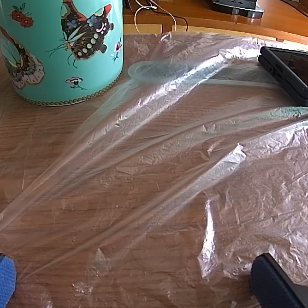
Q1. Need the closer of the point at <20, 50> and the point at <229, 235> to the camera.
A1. The point at <229, 235>.

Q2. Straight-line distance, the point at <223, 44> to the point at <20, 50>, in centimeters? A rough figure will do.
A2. Approximately 17 cm.

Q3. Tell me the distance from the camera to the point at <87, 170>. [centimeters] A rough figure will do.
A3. Approximately 14 cm.

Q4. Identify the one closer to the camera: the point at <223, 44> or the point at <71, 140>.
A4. The point at <71, 140>.

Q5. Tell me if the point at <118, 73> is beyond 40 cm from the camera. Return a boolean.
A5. False

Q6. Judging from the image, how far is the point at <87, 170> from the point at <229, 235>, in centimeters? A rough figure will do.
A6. Approximately 7 cm.

